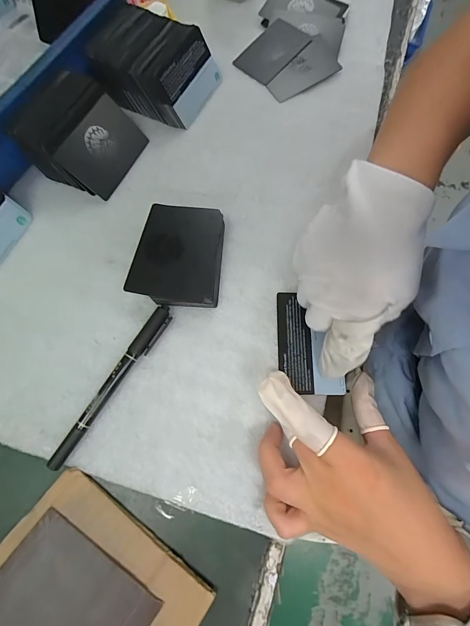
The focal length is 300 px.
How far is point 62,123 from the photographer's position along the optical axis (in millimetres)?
267

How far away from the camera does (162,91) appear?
29.1 centimetres

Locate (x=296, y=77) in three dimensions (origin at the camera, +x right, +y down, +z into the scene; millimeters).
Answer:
(70, -271, 339)

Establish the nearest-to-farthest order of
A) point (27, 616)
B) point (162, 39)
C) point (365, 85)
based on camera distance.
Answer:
point (27, 616), point (162, 39), point (365, 85)

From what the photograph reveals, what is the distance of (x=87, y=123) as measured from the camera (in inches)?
10.88

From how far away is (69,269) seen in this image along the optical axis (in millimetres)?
273

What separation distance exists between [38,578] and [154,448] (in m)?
0.098

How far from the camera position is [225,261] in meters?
0.278

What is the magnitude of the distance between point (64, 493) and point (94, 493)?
20 mm

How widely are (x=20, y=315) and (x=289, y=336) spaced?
227mm

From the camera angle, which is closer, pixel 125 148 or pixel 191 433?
pixel 191 433

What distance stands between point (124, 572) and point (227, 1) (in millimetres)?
606

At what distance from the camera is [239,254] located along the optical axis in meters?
0.279

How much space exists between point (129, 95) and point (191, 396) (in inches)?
12.02

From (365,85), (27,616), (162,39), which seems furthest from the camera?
(365,85)

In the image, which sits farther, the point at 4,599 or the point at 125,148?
the point at 125,148

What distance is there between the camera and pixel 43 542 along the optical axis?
8.03 inches

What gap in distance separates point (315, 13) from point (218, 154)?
231 millimetres

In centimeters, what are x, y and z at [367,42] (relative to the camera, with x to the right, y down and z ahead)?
(16.1, -32.9, 35.7)

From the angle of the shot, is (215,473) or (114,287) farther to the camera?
(114,287)

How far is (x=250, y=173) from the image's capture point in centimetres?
30.6

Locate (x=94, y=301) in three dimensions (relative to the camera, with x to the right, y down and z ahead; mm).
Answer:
(-121, -10, 263)

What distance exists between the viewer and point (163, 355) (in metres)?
0.249
